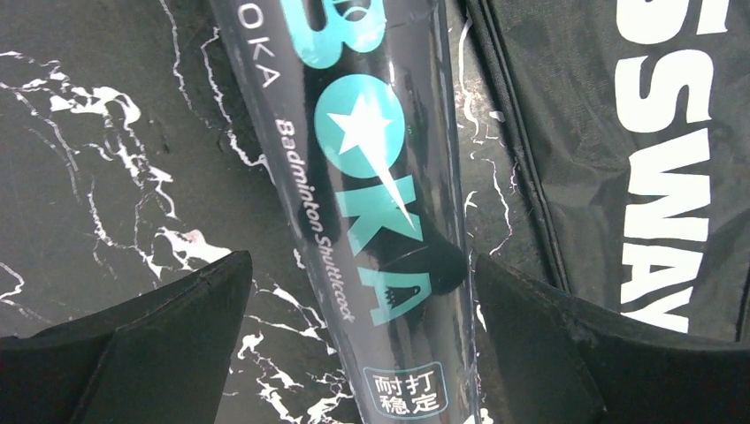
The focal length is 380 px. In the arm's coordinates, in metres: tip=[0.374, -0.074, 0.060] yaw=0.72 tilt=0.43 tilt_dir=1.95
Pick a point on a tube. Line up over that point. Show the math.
Tube: at (342, 62)
Going straight down, the gripper lands at: (362, 261)
Error right in the picture ≈ -0.008 m
Error up in the picture ≈ 0.075 m
Picture right, in the arm's axes = (cos(yaw), sin(yaw)) = (cos(0.72), sin(0.72)) = (0.752, 0.659)
Picture up, in the arm's axes = (-sin(yaw), cos(yaw)) = (-0.659, 0.752)
Move = error right × picture right + error up × picture up = -0.008 × (0.752, 0.659) + 0.075 × (-0.659, 0.752) = (-0.055, 0.051) m
Goal = tip + move = (0.374, -0.074) + (-0.055, 0.051) = (0.319, -0.023) m
Length of the move = √((-0.055)² + 0.051²) = 0.075 m
Lined up to begin with (within 0.02 m)? 0.075 ≥ 0.02, so no
